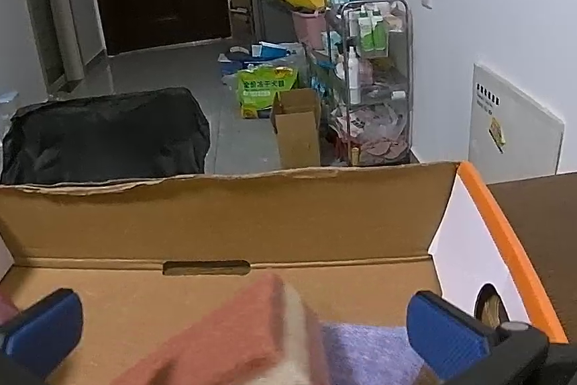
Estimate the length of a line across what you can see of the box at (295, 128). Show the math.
True span: about 17.6 cm
Endpoints: (272, 128), (318, 128)
Span in the image = 318 - 272 = 46 px
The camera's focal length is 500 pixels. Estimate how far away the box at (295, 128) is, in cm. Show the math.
Depth = focal length * true span / span in the image = 500 * 17.6 / 46 = 191.3 cm
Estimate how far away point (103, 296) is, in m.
0.31
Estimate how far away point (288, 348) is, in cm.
14.4
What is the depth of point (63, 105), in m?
1.11
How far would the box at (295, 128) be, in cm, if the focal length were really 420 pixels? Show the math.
Depth = focal length * true span / span in the image = 420 * 17.6 / 46 = 160.7 cm
